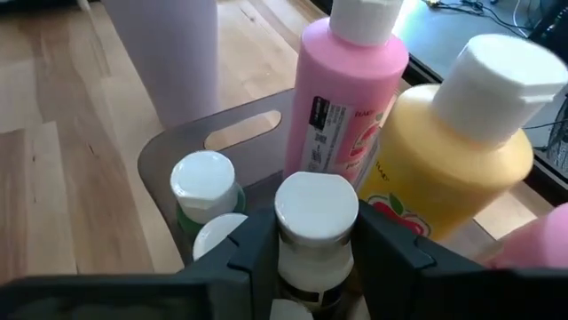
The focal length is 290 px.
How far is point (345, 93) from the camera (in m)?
0.121
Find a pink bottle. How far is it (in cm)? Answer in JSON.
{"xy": [353, 56], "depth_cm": 11.6}
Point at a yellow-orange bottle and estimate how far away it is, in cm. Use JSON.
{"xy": [454, 152], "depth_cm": 8.7}
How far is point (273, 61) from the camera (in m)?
0.350
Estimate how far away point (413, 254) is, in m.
0.063
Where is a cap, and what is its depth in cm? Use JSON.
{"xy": [508, 76], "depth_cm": 7.2}
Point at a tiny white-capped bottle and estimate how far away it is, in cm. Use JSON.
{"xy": [316, 204], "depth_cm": 9.0}
